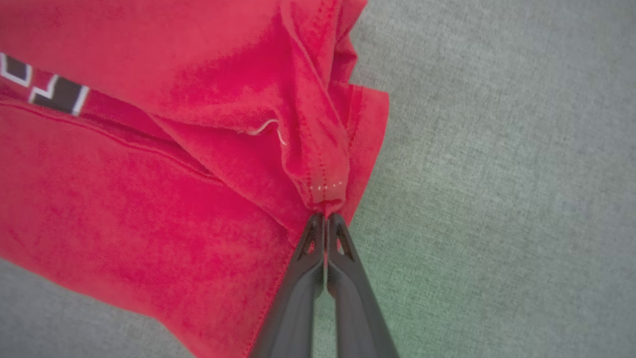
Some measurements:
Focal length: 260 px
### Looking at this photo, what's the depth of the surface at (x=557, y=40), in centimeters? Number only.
13.5

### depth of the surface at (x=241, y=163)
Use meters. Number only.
0.110

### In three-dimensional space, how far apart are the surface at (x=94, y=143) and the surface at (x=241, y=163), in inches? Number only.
2.8

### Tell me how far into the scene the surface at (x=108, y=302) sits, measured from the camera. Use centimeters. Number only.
12.2

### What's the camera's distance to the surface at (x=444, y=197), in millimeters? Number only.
124

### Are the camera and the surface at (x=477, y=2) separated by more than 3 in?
Yes

